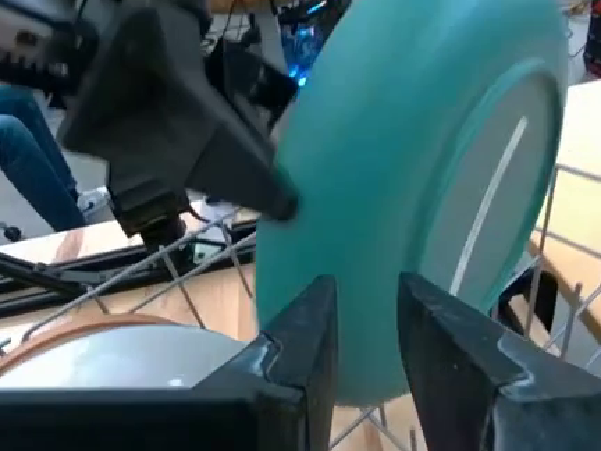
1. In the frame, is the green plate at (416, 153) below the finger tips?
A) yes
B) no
B) no
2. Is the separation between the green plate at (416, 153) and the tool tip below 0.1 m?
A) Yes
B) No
A) Yes
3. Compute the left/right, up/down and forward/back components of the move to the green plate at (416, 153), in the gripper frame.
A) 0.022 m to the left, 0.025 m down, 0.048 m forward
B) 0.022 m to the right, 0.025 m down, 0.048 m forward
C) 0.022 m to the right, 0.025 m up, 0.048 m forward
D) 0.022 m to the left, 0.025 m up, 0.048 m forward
C) 0.022 m to the right, 0.025 m up, 0.048 m forward
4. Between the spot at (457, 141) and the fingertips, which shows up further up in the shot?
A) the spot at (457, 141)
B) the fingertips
A) the spot at (457, 141)
